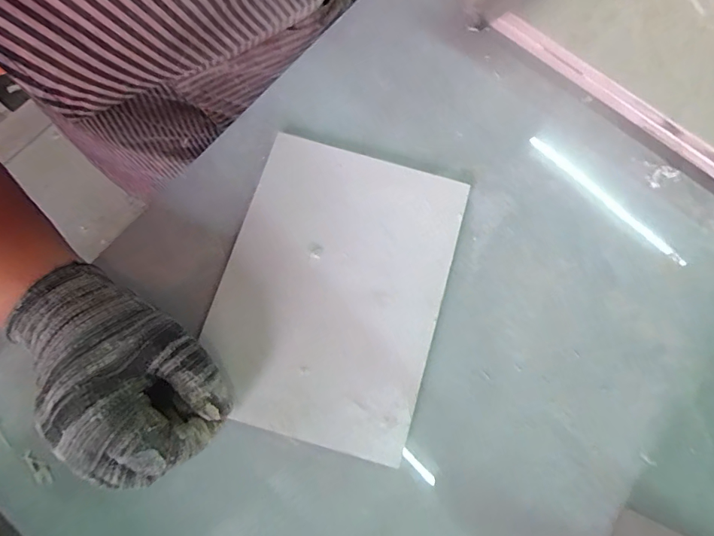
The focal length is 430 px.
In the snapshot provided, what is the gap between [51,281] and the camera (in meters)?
0.250

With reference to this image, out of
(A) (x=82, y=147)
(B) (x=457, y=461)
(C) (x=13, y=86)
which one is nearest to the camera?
(B) (x=457, y=461)

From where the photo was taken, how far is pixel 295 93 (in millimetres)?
343

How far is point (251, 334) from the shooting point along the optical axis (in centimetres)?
29.0

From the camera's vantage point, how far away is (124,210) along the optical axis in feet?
4.238

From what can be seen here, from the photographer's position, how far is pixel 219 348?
0.931 feet

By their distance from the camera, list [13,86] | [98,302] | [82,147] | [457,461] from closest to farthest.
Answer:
1. [98,302]
2. [457,461]
3. [82,147]
4. [13,86]

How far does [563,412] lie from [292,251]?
216 mm

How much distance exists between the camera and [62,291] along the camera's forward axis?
0.809 ft

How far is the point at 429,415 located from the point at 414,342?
4.9 cm

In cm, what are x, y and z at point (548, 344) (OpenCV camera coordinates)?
(13.4, 5.4, 29.6)

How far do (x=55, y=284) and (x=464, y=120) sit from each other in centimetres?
29.9

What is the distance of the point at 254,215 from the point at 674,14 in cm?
35.5

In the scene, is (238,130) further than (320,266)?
Yes

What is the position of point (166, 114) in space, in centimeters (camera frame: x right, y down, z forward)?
(-17.6, -14.1, 39.7)

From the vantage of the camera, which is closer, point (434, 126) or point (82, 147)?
point (434, 126)

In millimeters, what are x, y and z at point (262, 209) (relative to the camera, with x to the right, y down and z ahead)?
(-68, -43, 312)

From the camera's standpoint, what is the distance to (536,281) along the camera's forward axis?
30.6 centimetres

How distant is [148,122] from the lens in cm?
40.1

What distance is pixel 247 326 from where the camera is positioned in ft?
0.957

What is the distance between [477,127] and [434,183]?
61 millimetres

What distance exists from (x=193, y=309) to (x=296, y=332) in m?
0.072
